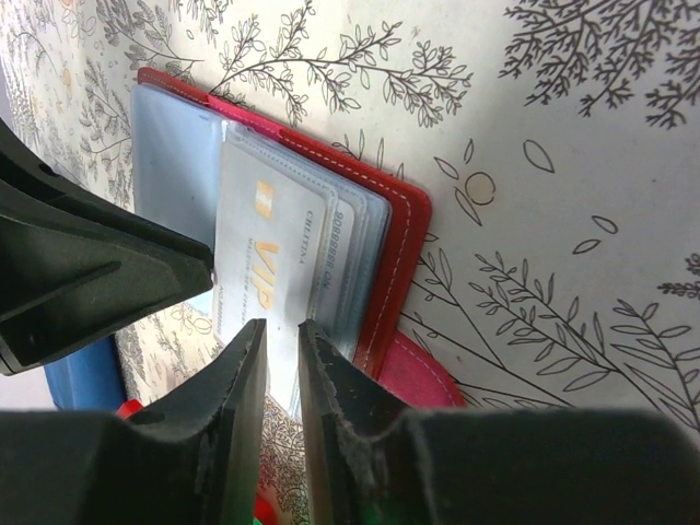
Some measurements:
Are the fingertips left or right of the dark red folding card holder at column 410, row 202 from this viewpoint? left
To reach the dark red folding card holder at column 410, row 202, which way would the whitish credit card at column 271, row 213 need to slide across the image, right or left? right
